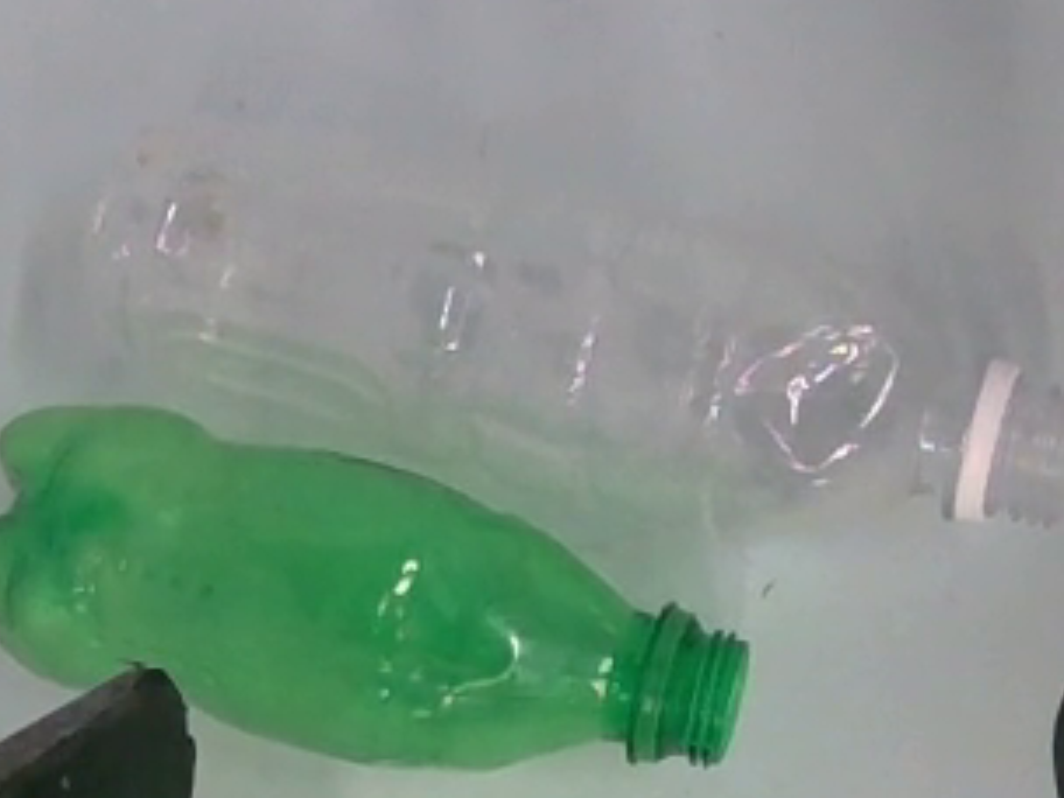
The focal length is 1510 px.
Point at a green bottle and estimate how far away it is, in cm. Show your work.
Position in the image: (358, 614)
Edge pixels: (2, 515), (735, 711)
Size in pixels = sqrt((735 - 2)**2 + (711 - 515)**2) = 759 px
True size ~ 15.2 cm
Depth = focal length * true size / size in pixels = 1510 * 15.2 / 759 = 30.2 cm
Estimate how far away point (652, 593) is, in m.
0.325
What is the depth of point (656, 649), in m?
0.288
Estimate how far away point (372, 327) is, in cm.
31.2
